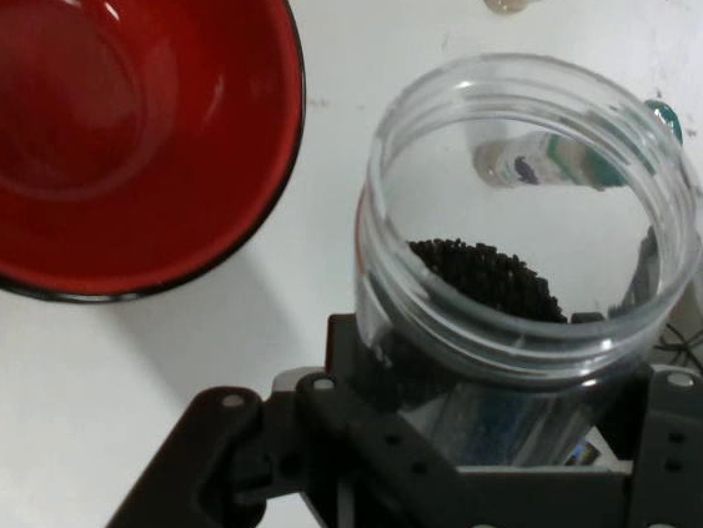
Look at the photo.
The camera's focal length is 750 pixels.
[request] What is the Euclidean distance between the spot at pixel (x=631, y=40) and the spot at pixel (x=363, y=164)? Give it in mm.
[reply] Around 239 mm.
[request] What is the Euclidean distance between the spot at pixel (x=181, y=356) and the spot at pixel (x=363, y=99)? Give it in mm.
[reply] Around 155 mm.
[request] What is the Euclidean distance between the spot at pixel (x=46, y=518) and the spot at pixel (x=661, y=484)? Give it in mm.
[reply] Around 251 mm.
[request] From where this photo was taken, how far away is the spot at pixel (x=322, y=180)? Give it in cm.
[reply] Around 36.1 cm.
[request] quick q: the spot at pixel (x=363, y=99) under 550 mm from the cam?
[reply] Yes.
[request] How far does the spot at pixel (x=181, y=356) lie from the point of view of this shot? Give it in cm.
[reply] Around 32.0 cm.
